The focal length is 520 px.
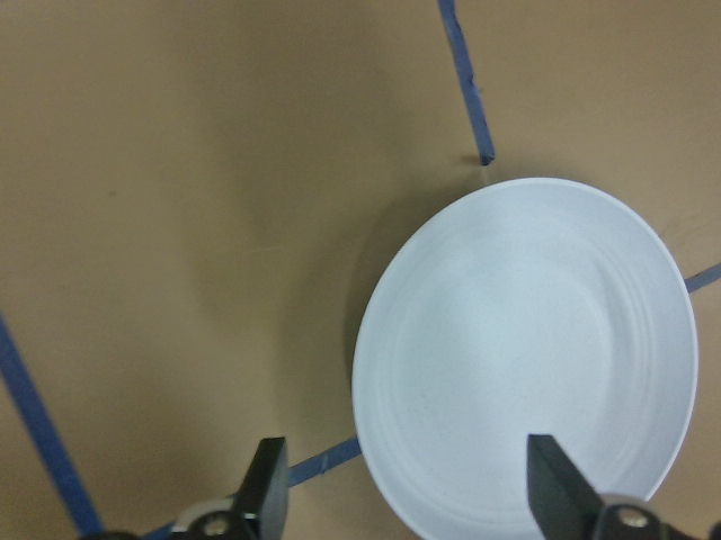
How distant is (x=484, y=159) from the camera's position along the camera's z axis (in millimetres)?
280

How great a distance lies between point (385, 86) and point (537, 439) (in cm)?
18.1

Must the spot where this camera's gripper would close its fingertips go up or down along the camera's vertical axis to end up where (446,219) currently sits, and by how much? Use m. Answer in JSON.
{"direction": "up", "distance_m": 0.083}

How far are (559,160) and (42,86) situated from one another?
25.7cm

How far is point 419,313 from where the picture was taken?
0.270 metres

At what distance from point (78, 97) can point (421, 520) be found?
25.9 cm

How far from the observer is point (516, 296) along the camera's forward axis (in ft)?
0.955

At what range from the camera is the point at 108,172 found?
22.0 centimetres

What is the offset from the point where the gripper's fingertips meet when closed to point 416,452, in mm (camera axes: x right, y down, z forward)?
(15, 39, 115)

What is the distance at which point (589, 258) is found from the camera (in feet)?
0.992

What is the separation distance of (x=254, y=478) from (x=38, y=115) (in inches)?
6.80

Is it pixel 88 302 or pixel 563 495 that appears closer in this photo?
pixel 563 495

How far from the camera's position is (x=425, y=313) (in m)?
0.271

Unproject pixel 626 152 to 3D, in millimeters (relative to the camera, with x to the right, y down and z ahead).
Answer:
(157, -70, 313)

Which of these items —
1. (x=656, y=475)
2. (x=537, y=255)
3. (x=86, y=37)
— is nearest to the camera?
(x=86, y=37)

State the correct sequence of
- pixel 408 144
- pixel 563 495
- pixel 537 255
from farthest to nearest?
pixel 537 255 > pixel 408 144 > pixel 563 495

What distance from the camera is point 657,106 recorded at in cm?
31.9

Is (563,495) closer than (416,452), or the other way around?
(563,495)

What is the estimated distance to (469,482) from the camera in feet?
0.944

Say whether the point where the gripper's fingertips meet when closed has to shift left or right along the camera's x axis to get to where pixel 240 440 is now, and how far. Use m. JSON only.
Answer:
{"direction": "left", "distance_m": 0.071}

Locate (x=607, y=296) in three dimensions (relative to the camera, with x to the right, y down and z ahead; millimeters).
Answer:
(144, 16, 310)

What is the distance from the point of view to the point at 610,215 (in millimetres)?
285

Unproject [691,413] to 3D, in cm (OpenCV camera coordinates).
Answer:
(19.8, 8.8, 31.5)

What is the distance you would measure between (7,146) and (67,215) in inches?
1.34

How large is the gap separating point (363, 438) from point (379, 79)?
176 millimetres

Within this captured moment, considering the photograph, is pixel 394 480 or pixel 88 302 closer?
pixel 88 302

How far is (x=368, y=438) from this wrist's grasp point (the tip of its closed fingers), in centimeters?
9.9
